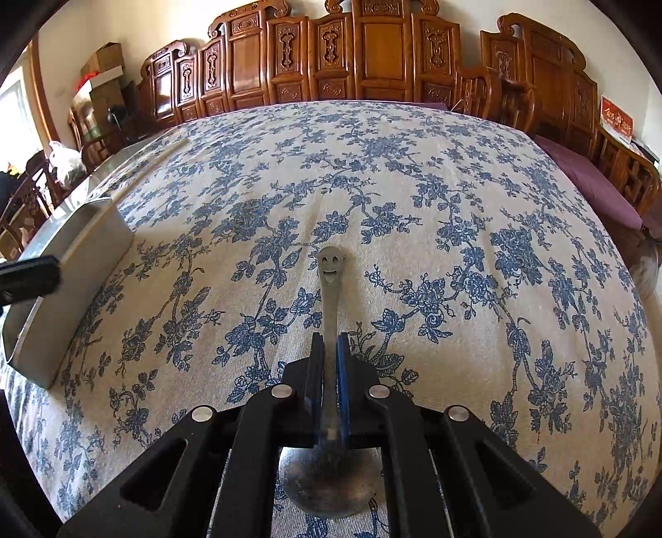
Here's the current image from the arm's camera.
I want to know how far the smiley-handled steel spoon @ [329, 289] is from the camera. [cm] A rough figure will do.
16 centimeters or so.
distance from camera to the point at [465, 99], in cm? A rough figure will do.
Looks like 66 centimeters.
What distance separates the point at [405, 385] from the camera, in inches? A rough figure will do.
About 5 inches from the camera.
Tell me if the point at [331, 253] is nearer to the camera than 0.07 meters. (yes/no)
No.
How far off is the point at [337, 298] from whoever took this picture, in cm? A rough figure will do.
15 centimeters, roughly.
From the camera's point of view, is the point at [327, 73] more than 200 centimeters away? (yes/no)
No.
